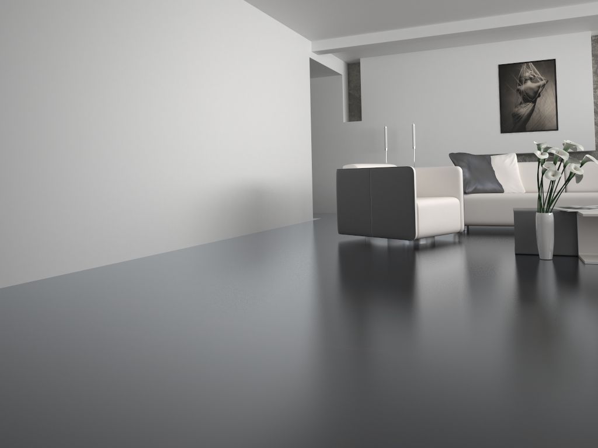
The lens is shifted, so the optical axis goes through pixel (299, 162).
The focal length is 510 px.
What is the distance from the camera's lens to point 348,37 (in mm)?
7005

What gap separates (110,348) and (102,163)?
2049mm

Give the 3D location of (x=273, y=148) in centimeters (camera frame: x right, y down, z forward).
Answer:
(-30, -16, 603)

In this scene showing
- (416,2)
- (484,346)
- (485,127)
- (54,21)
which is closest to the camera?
(484,346)

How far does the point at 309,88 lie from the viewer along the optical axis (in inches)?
280

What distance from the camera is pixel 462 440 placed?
112cm

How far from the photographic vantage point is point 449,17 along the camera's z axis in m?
6.27

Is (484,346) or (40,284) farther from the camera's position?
(40,284)

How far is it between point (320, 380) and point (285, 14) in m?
5.11

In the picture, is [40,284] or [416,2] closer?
[40,284]

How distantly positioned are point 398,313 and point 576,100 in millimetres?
6130

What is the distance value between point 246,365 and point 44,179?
85.0 inches

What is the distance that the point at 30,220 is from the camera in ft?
10.0

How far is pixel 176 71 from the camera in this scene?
4.39m

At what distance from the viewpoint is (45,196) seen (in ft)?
10.4

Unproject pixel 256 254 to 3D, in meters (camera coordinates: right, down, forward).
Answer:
(-0.33, 0.71, 3.95)

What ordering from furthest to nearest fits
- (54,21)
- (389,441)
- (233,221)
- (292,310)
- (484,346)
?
(233,221), (54,21), (292,310), (484,346), (389,441)

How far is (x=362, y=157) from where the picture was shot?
8256mm

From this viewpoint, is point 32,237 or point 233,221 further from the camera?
point 233,221

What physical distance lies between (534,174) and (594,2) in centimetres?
212

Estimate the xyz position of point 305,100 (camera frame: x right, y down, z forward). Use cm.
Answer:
(9, -84, 697)

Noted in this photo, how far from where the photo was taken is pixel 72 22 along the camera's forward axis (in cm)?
339

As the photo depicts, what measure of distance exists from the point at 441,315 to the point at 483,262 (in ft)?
4.63
